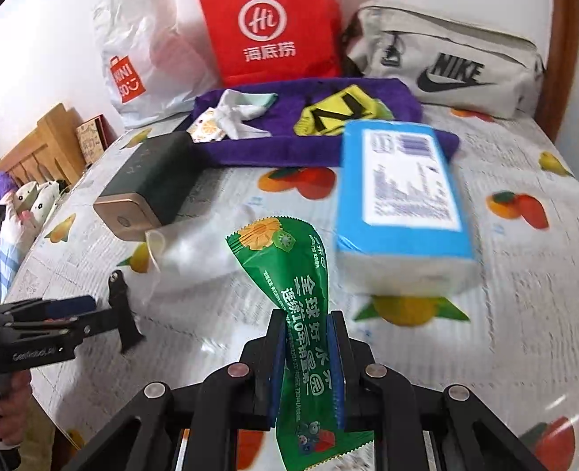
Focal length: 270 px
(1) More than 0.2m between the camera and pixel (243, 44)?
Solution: Yes.
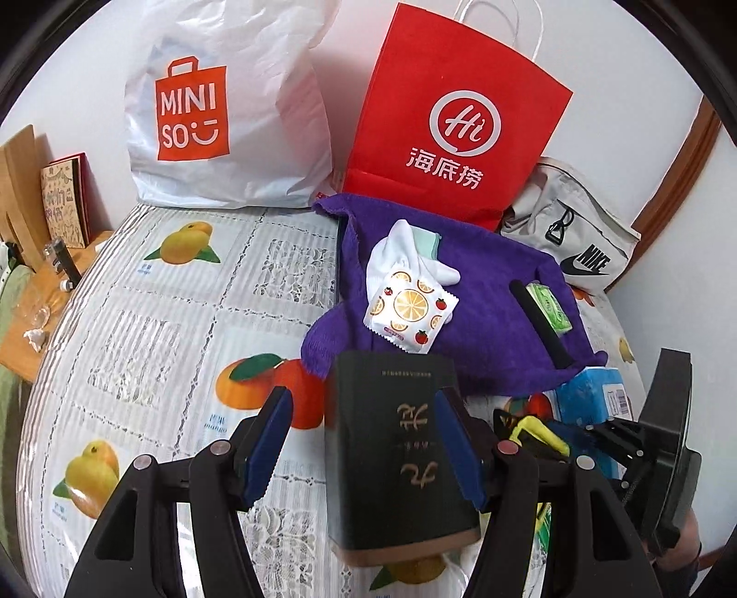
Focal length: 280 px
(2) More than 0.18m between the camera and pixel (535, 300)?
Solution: Yes.
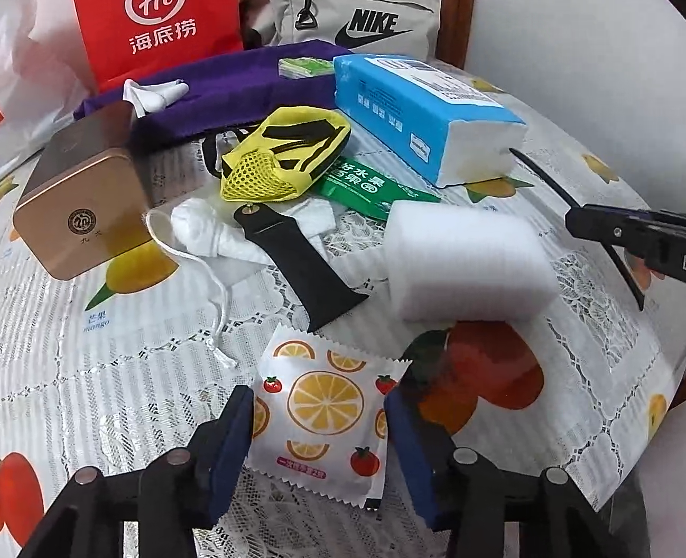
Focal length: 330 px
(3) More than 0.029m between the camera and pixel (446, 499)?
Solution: Yes.
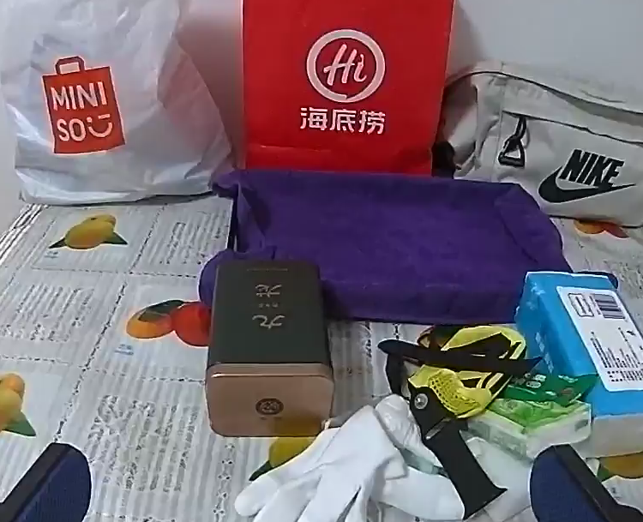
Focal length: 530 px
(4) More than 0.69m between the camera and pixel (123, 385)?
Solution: No.
